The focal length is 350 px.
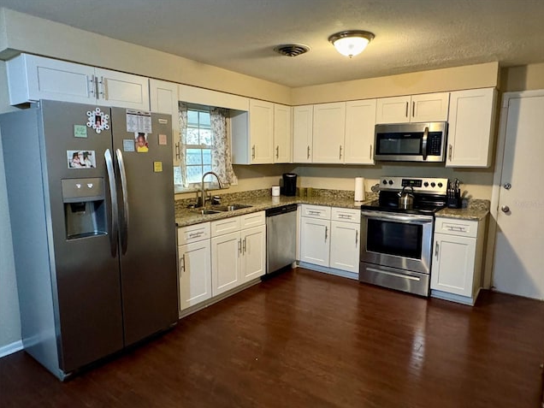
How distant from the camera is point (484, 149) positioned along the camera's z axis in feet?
11.4

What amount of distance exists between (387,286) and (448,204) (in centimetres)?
113

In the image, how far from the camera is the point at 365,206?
396 centimetres

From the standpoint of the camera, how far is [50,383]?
2.29 meters

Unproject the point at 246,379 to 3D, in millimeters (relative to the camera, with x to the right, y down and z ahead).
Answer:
(-170, 1184, 2339)

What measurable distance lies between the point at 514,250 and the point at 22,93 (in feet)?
15.4

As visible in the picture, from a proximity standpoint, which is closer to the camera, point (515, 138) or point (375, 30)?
point (375, 30)

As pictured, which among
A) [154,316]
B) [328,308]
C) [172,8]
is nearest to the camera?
[172,8]

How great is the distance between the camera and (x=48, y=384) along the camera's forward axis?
2.28 meters

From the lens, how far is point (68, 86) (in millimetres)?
2479

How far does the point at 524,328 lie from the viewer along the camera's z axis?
9.95 ft

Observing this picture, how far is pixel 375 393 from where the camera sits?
219 cm

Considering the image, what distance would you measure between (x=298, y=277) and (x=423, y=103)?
96.2 inches

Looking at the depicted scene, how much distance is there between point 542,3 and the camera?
2045 millimetres

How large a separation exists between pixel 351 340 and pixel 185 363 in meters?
1.32

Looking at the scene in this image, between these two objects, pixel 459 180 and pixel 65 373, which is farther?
pixel 459 180

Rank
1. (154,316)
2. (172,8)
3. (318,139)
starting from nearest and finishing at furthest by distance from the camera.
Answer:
(172,8)
(154,316)
(318,139)

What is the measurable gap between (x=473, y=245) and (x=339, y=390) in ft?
6.80

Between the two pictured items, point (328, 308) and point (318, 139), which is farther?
point (318, 139)

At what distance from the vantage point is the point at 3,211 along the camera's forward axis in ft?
8.28

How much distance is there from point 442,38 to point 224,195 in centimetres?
273

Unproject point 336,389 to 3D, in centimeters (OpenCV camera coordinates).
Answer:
(42, 120, 223)

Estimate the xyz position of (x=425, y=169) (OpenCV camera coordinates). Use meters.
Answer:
(1.83, -0.41, 4.12)
